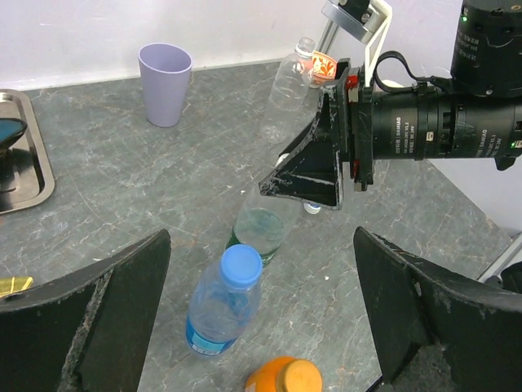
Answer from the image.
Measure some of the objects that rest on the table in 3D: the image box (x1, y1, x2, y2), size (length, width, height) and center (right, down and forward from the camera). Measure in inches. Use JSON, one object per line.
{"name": "blue plastic bottle", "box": [186, 244, 263, 359], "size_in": [2.0, 1.9, 8.7], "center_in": [-1.8, 4.9, 12.4]}

